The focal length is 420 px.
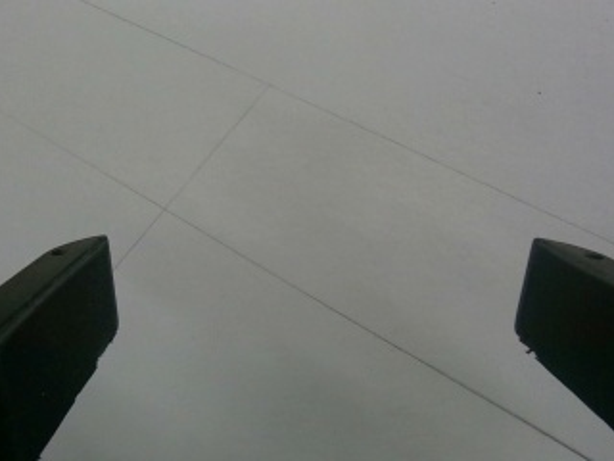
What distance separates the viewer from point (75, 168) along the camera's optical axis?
0.671 feet

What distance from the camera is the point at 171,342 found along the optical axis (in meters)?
0.170

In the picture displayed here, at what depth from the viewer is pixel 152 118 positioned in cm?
22.0

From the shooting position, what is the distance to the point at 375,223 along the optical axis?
198mm

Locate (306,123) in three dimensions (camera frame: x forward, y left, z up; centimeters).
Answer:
(22.2, 0.1, 5.6)

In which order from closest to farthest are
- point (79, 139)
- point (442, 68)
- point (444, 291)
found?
1. point (444, 291)
2. point (79, 139)
3. point (442, 68)

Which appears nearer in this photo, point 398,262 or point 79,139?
point 398,262

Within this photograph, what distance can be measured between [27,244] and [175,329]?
8.4cm

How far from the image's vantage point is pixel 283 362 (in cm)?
17.0

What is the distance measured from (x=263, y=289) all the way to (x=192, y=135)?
9.2 cm

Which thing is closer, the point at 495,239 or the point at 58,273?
the point at 58,273

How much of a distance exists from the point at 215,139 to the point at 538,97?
17.6 centimetres

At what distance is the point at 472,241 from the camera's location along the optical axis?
0.645 ft

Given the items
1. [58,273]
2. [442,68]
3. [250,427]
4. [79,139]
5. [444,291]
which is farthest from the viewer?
[442,68]

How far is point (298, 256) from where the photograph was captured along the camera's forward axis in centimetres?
18.9

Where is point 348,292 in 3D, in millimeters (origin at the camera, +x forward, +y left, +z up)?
(183, -18, -27)

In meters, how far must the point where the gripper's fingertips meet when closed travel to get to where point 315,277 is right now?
0.074

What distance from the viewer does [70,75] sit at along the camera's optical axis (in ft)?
0.759

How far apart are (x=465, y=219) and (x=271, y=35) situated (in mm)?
155

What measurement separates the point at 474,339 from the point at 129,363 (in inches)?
5.62

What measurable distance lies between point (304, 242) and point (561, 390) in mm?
118

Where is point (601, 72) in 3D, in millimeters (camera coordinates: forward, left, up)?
(246, -165, 89)

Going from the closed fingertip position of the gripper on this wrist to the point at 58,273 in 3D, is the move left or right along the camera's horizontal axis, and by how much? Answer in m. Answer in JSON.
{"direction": "left", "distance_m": 0.042}

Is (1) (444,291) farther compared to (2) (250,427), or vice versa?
(1) (444,291)

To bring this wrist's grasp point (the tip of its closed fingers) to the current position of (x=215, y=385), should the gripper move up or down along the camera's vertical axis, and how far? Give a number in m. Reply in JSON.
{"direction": "down", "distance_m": 0.055}

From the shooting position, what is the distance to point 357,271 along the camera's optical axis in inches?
7.39

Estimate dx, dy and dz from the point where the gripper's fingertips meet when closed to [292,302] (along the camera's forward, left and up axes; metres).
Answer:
(0.068, 0.007, -0.025)
